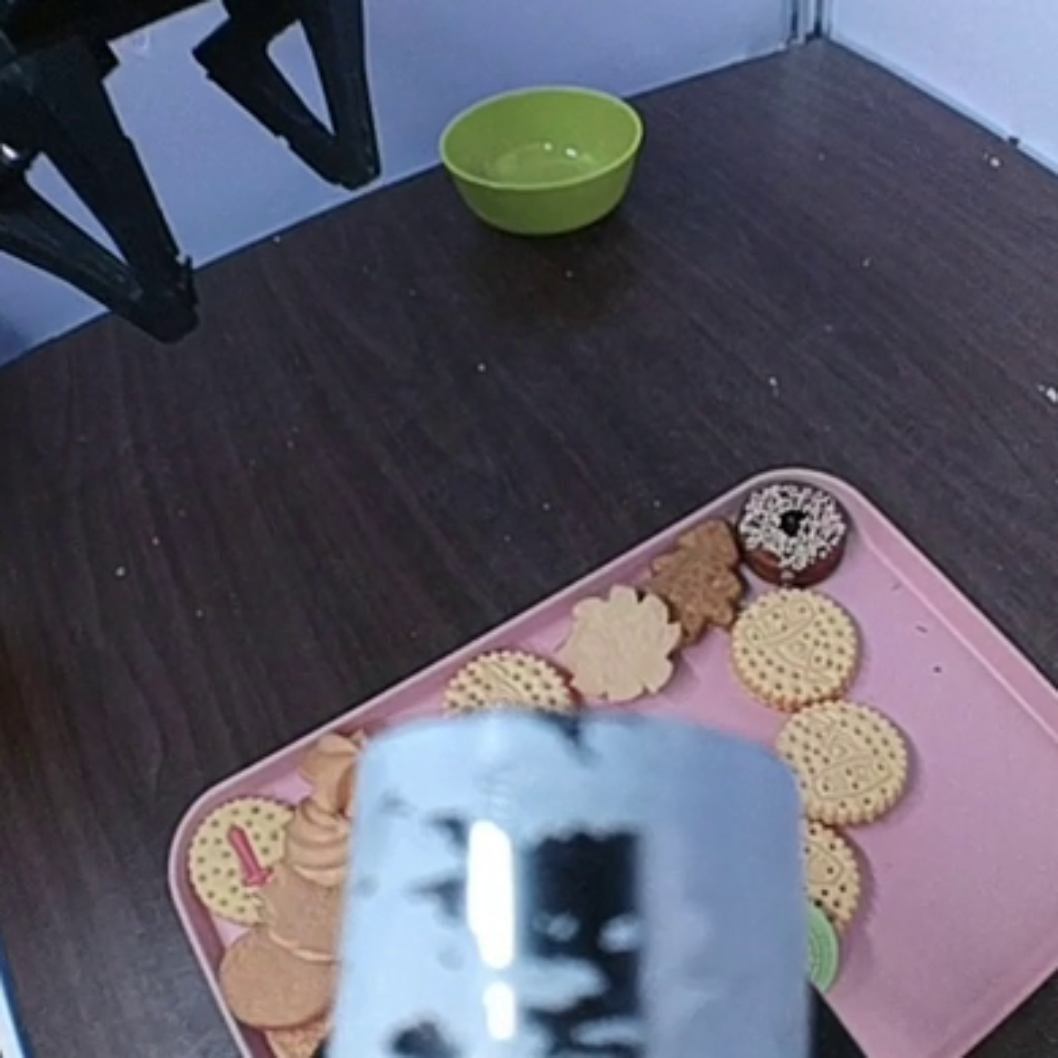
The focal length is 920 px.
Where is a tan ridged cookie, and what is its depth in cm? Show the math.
Pixel: (508, 679)
Edges: (450, 683), (564, 680)
Size in the image = sqrt((564 - 450)**2 + (683 - 680)**2) = 114 px
Real size ~ 4.1 cm
Distance = focal length * real size / size in the image = 920 * 4.1 / 114 = 33.1 cm
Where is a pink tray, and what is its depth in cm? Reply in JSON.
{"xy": [1013, 847], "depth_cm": 27.8}
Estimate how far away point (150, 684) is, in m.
0.349
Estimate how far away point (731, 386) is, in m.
0.428
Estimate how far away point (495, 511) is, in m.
0.393
